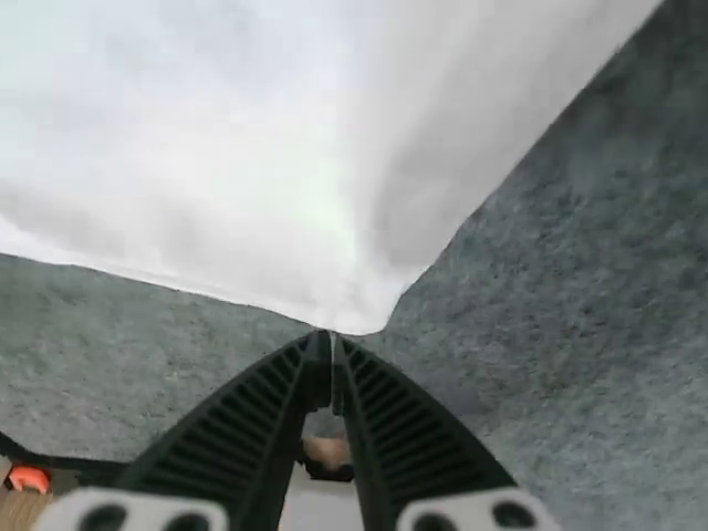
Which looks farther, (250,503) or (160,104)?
(160,104)

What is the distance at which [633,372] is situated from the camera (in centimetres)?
19.6

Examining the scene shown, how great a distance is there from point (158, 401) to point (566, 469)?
0.199m

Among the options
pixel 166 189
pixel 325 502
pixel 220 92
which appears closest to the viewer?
pixel 220 92

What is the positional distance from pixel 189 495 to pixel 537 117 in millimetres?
115

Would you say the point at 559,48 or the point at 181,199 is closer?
the point at 559,48

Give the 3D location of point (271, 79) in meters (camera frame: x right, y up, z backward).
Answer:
(-0.023, 0.047, -0.125)

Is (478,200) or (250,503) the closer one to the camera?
(250,503)

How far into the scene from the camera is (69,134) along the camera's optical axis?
5.46 inches

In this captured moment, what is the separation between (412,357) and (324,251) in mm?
64

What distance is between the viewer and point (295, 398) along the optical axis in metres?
0.109

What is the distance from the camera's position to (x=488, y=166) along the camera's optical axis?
5.48 inches

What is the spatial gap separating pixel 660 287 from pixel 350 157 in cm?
11.2

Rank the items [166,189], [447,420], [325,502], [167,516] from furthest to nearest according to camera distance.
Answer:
[325,502]
[166,189]
[447,420]
[167,516]

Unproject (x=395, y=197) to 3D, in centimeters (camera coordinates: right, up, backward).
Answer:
(0.9, 2.0, -14.7)

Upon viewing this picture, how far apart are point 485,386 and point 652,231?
0.091m

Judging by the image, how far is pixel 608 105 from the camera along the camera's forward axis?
0.125 meters

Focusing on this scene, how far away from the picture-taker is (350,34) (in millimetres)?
117

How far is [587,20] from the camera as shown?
112 millimetres

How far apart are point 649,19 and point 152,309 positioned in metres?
0.176

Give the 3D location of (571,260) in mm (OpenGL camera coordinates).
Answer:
(66, 2, -161)

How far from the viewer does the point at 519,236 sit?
155 millimetres

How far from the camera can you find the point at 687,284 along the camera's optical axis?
16.5 cm
